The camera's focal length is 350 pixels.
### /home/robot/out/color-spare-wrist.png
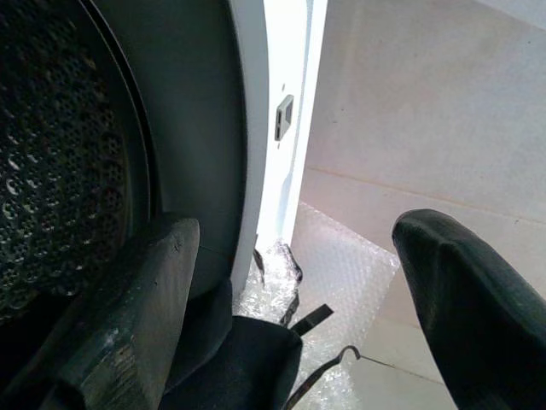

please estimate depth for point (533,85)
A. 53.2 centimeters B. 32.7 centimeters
B.
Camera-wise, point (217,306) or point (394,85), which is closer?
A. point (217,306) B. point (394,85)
A.
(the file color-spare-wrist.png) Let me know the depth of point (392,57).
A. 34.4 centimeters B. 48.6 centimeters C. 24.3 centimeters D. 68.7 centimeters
A.
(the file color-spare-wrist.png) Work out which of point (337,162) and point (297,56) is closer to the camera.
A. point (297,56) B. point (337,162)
A.
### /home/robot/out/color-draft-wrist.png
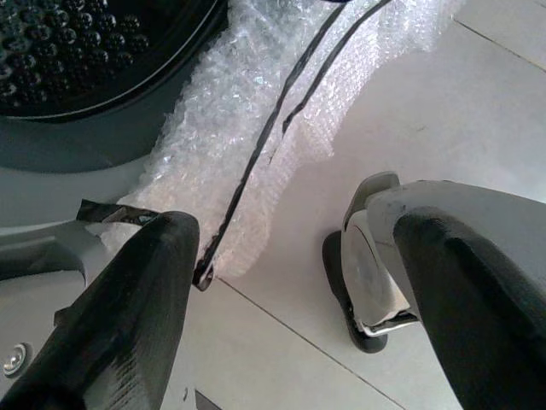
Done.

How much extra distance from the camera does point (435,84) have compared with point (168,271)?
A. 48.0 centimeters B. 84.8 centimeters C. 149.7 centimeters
A.
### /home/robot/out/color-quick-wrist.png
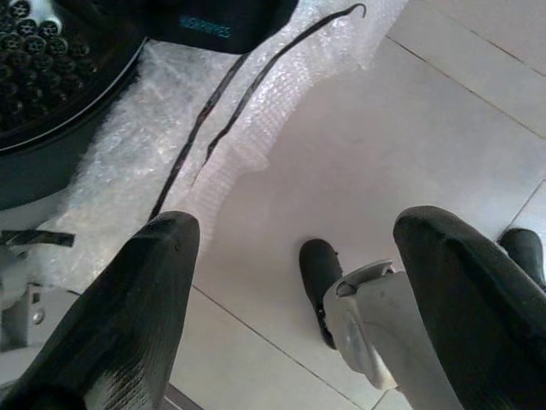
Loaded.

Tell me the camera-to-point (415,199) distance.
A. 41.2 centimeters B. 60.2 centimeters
B.
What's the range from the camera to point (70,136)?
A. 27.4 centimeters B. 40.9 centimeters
A.
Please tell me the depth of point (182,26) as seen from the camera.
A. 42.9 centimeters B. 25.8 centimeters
B.
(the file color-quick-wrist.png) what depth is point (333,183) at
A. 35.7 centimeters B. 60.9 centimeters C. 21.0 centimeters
B.
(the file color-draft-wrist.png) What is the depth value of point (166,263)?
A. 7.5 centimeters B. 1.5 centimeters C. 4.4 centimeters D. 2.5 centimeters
A.
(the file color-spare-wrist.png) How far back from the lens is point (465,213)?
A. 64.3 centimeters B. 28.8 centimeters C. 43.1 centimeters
C.
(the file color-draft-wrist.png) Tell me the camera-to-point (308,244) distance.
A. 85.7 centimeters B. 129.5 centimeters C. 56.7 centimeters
C.
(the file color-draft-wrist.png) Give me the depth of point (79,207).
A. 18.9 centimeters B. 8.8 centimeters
A.
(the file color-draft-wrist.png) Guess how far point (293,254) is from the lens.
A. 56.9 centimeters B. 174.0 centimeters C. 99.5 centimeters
A.
